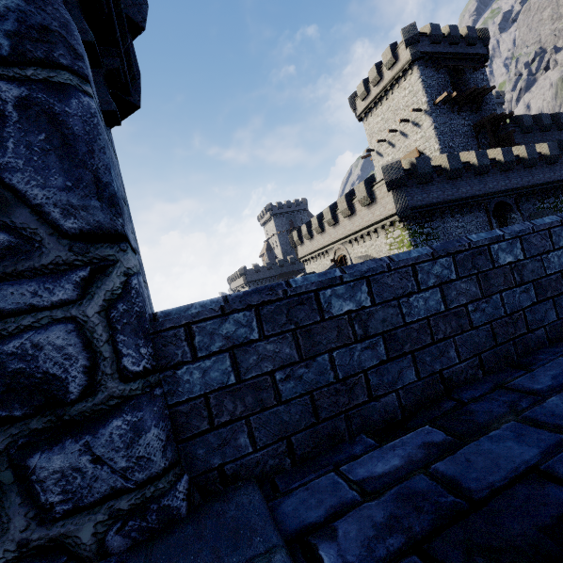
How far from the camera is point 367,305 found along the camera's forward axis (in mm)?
1933

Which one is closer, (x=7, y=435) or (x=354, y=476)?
(x=7, y=435)

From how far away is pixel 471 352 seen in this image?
2158mm

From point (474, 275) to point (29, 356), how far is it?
2701 millimetres

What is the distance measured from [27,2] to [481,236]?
305cm

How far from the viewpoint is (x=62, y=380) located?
1.30 meters

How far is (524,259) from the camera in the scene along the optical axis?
2433 mm

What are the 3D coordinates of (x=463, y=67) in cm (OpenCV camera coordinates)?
(1901, -2234, 3116)

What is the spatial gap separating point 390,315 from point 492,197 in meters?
28.6

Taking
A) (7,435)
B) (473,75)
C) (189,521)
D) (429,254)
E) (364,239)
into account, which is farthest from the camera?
(473,75)

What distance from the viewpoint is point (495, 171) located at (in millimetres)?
24577

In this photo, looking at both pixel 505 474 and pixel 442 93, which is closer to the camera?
pixel 505 474

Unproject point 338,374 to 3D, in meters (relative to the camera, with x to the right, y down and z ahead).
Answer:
(0.34, 0.56, 1.82)

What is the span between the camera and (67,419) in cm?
129

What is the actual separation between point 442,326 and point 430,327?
101mm

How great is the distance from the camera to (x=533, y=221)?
2566 millimetres

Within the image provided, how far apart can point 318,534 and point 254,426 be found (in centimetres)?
56

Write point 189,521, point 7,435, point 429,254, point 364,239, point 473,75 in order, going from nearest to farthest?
1. point 7,435
2. point 189,521
3. point 429,254
4. point 364,239
5. point 473,75

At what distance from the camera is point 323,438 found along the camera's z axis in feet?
5.75

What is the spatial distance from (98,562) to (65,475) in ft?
1.30

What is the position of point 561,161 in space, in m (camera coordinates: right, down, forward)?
(25.75, -11.03, 27.45)

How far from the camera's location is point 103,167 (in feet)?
4.92
